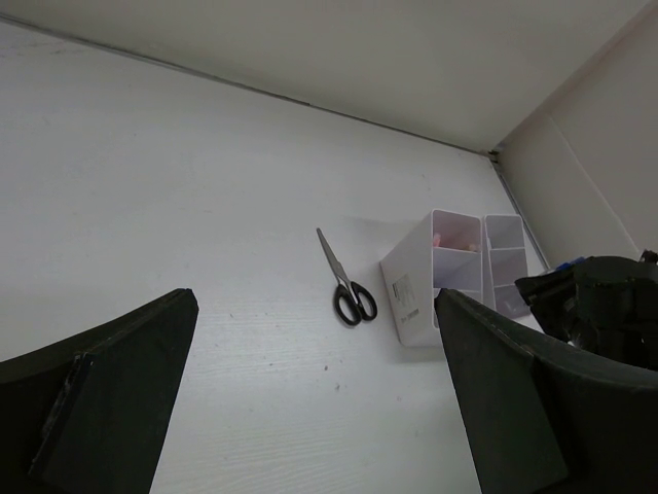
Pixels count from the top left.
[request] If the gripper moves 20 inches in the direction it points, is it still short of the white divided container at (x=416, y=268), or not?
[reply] no
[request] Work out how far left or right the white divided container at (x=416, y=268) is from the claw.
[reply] 0.122 meters right
